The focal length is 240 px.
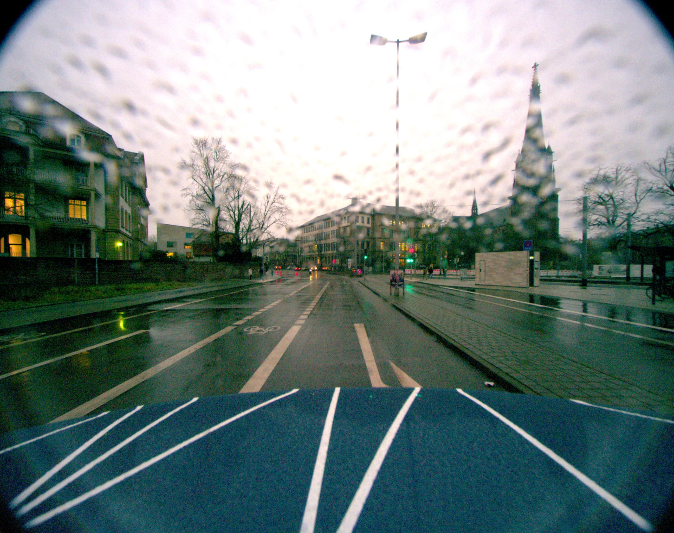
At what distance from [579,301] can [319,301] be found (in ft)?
40.5

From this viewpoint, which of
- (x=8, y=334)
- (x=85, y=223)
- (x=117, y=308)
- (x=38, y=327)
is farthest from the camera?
(x=85, y=223)

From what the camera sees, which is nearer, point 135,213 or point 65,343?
point 65,343

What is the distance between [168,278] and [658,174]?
2898 inches

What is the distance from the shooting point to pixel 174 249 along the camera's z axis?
7653 centimetres

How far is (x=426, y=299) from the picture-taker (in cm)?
1173

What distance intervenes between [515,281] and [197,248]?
6561cm

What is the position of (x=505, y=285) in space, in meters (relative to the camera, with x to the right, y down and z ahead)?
(13.21, 1.31, 18.65)

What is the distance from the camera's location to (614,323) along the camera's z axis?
23.7 feet

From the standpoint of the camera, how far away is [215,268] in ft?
96.1

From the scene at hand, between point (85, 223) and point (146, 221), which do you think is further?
point (146, 221)

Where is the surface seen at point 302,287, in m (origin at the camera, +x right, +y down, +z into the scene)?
(-3.00, 1.53, 19.98)

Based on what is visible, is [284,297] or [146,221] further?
[146,221]

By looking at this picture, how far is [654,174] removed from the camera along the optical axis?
3919 centimetres

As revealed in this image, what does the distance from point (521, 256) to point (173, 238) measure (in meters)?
89.5

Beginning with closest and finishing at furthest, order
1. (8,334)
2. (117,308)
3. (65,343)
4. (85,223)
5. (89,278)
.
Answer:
(65,343), (8,334), (117,308), (89,278), (85,223)

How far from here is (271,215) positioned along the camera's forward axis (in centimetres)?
3552

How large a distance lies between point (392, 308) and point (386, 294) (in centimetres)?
395

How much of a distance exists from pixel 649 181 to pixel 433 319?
64644 millimetres

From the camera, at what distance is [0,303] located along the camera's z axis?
960 centimetres

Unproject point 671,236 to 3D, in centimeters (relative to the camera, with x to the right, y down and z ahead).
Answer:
(5234, -505, 3725)

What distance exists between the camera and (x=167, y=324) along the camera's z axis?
7.61 meters

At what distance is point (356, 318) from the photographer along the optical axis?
304 inches
